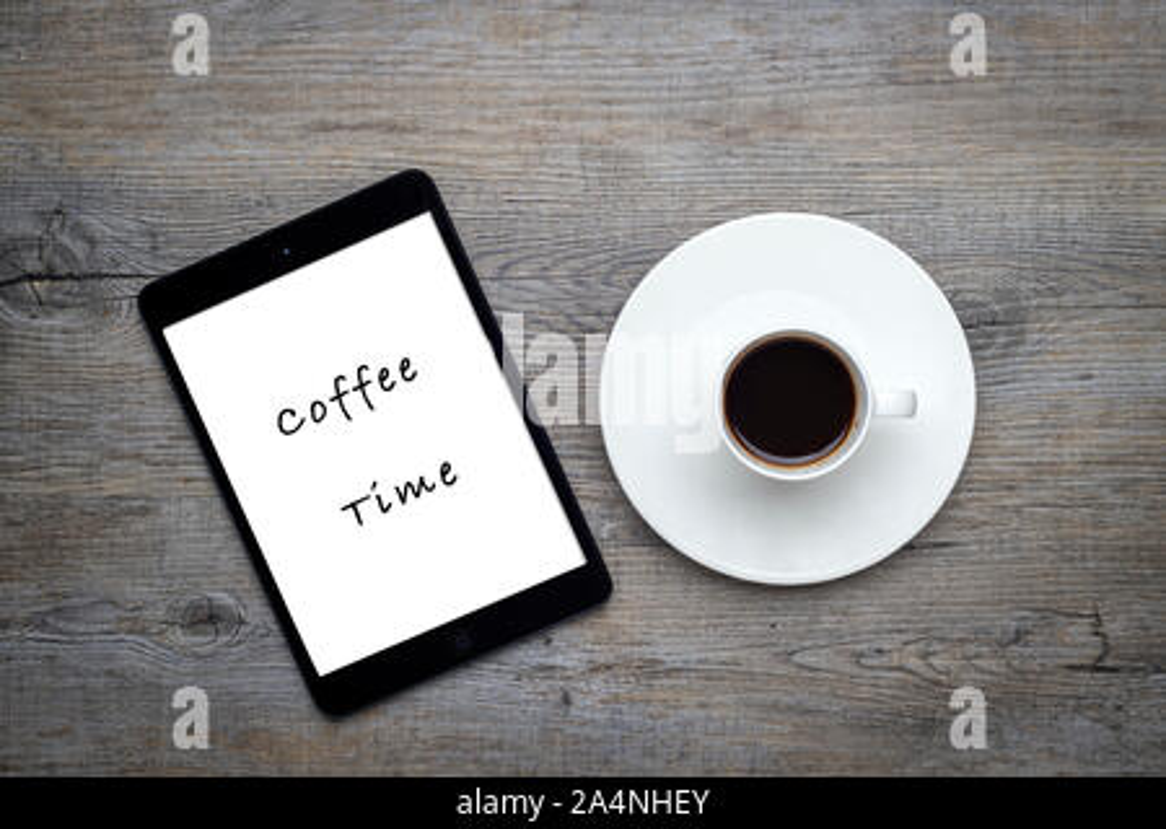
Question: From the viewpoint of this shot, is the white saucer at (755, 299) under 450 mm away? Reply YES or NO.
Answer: NO.

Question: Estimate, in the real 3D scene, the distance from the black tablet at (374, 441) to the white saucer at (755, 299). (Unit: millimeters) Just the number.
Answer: 176

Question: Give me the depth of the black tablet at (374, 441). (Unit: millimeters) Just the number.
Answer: 640

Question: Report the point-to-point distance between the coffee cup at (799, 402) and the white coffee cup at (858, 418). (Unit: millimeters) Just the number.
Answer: 25

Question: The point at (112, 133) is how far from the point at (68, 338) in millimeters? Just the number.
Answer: 93

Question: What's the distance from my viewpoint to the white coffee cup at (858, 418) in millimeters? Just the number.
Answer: 589

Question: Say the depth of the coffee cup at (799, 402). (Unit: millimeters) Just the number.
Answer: 597

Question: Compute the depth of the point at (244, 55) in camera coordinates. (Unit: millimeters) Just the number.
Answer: 647

